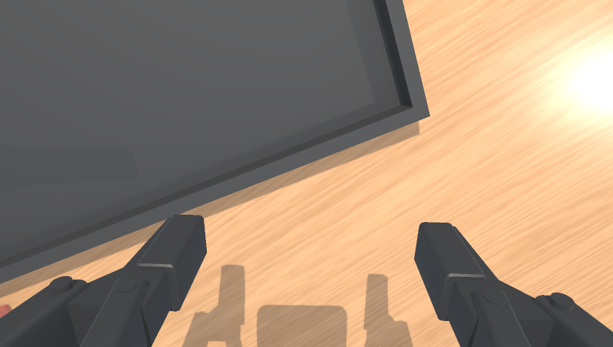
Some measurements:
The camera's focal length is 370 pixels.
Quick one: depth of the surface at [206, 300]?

roughly 21.9 cm

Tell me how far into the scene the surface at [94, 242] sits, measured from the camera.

roughly 18.3 cm

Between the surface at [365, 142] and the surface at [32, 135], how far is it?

roughly 16.1 cm

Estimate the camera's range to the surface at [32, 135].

roughly 17.4 cm

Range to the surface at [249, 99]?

roughly 18.2 cm

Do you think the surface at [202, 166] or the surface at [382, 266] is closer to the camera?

the surface at [202, 166]

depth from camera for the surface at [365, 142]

roughly 20.0 cm

